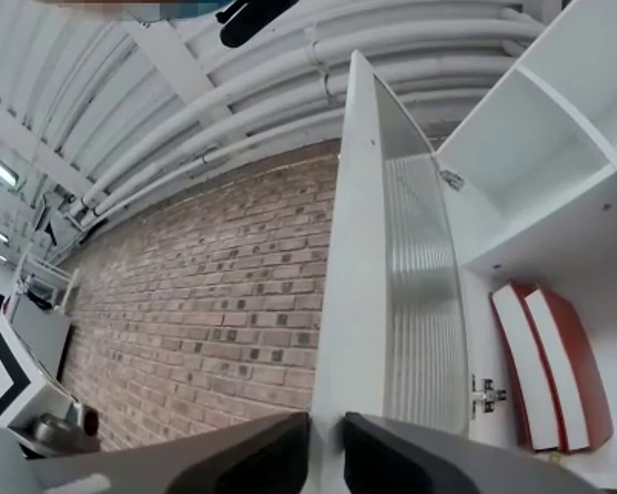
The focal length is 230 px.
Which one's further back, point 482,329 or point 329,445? Point 482,329
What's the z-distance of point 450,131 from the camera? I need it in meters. About 0.951 m
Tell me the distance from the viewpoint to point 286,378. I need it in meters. About 0.603 m
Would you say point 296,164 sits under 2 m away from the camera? Yes
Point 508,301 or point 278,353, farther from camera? Point 278,353
